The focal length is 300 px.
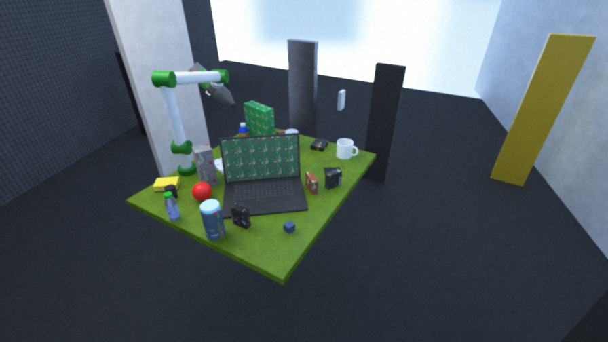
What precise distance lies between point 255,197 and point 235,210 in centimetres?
18.4

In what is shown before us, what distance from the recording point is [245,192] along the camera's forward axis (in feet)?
4.30

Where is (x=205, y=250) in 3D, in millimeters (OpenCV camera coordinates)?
(-719, 585, 2183)

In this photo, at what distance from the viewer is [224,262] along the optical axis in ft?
6.87

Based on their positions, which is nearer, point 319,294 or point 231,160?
point 231,160

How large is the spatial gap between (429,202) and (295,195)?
5.850 ft

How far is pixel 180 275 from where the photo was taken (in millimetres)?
2001

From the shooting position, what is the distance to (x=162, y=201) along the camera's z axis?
4.192ft

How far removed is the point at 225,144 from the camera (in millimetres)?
1301

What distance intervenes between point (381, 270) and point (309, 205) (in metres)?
1.07

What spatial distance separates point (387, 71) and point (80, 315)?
2.64 meters

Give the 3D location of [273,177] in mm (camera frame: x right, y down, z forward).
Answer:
(-144, 30, 1390)

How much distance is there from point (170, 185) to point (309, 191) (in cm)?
60.2

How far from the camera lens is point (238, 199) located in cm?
127.1

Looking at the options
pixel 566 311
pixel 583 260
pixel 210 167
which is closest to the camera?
pixel 210 167

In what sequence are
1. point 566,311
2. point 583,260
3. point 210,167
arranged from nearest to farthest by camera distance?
point 210,167
point 566,311
point 583,260

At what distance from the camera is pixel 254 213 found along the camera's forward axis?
119.6cm

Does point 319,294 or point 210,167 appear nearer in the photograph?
point 210,167

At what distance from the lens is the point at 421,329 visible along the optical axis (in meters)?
1.70

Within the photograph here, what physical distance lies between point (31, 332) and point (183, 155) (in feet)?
4.66

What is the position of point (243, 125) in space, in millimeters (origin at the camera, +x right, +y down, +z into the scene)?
(-340, -257, 1668)

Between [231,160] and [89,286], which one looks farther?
[89,286]

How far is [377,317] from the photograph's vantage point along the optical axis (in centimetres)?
175.6
